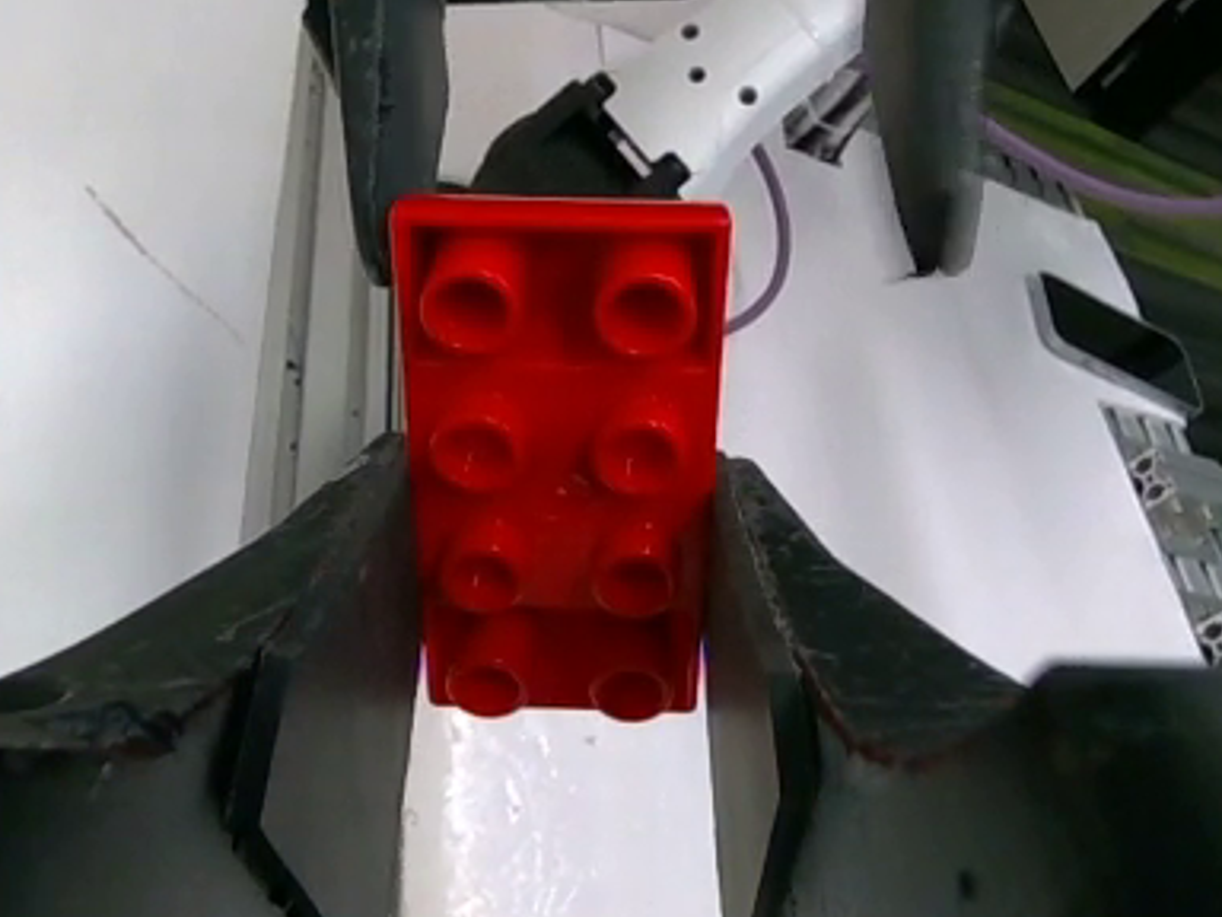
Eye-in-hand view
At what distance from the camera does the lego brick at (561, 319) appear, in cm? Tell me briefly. The distance between the lens and the lego brick at (561, 319) is 12.4 cm.
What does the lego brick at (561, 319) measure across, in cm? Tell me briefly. Width-wise, the lego brick at (561, 319) comes in at 3.1 cm.
